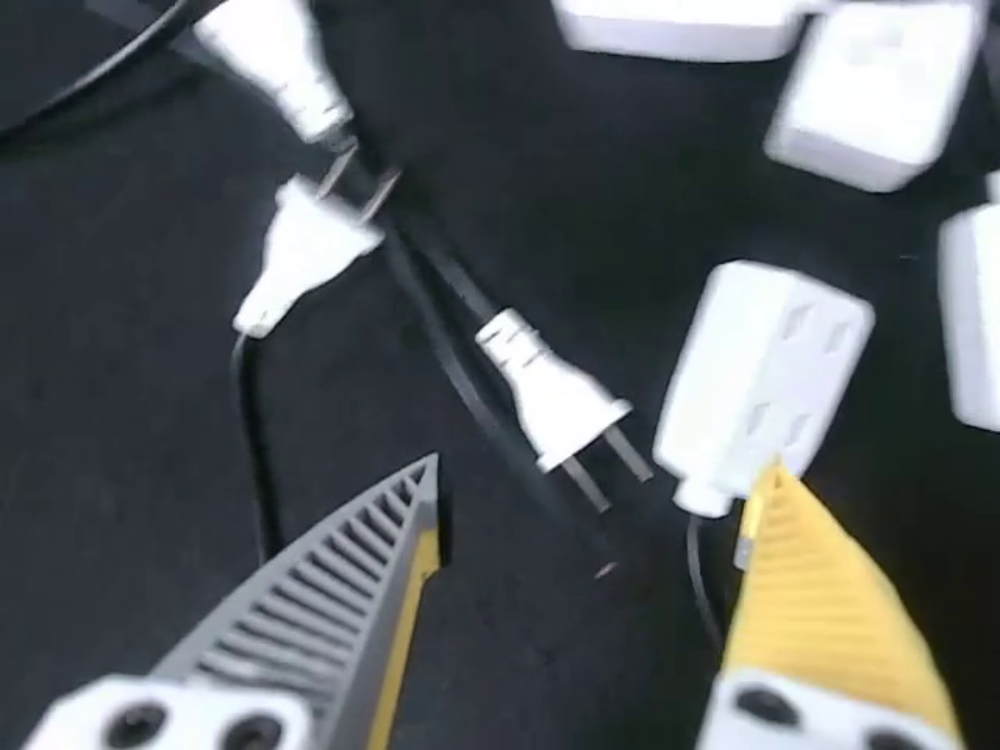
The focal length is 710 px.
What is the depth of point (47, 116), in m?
0.193
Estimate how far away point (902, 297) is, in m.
0.171
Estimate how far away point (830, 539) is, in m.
0.103
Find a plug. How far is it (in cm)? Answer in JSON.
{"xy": [567, 410], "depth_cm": 16.6}
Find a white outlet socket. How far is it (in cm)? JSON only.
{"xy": [872, 94], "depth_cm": 15.4}
